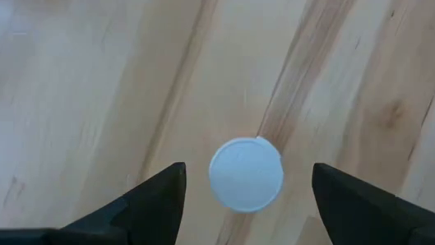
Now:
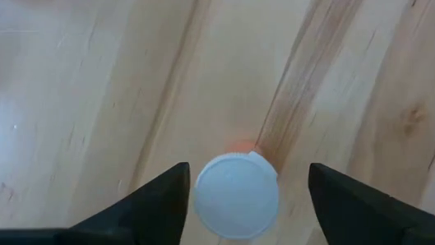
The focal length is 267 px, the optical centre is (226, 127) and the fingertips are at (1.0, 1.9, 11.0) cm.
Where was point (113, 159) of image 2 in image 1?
[122, 154]
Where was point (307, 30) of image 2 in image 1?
[300, 37]
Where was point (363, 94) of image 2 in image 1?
[351, 93]
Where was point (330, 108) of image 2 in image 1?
[322, 106]
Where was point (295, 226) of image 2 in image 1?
[293, 212]
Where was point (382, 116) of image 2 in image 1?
[367, 112]
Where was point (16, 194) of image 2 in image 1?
[26, 189]
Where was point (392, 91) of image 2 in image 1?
[376, 91]
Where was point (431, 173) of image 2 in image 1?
[410, 163]
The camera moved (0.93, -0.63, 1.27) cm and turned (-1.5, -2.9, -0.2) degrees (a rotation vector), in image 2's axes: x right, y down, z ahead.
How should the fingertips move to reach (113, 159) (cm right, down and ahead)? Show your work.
Match in image 1: (122, 154)
Lens distortion: small
Corrected for the turn = (122, 154) rotated by (1.5, 2.9, 0.2) degrees = (137, 146)
Shift in x = 137 - 113 = 24 px
Pixels from centre = 137 - 226 = -89 px
Depth = (focal length * move right - pixels from centre * move ahead) / shift = (267 * 0.93 - (-89) * 1.27) / 24 = (248.31 - (-113.03)) / 24 = 361.34 / 24 = 15.1 cm
Right of the camera = (x - centre x) * depth / focal length = (113 - 226) * 15.1 / 267 = -6.4 cm
Down from the camera = (y - centre y) * depth / focal length = (159 - 127) * 15.1 / 267 = 1.8 cm
From the fingertips = (right, down, depth) - fingertips = (-6.4, 1.8, 15.1) - (1.0, 1.9, 11.0) = (-7.4, -0.1, 4.1) cm
Is that point where the fingertips would close? no
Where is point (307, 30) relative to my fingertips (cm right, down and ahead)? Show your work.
Match in image 1: (300, 37)
Lens distortion: small
Corrected for the turn = (300, 37) rotated by (1.5, 2.9, 0.2) degrees = (316, 28)
Shift in x = 316 - 307 = 9 px, too small to triangulate
Estimated depth ≈ 13.3 cm
Right of the camera = (x - centre x) * depth / focal length = (307 - 226) * 13.3 / 267 = 4.0 cm
Down from the camera = (y - centre y) * depth / focal length = (30 - 127) * 13.3 / 267 = -4.8 cm
From the fingertips = (right, down, depth) - fingertips = (4.0, -4.8, 13.3) - (1.0, 1.9, 11.0) = (3.0, -6.7, 2.3) cm
Is that point where the fingertips would close? no
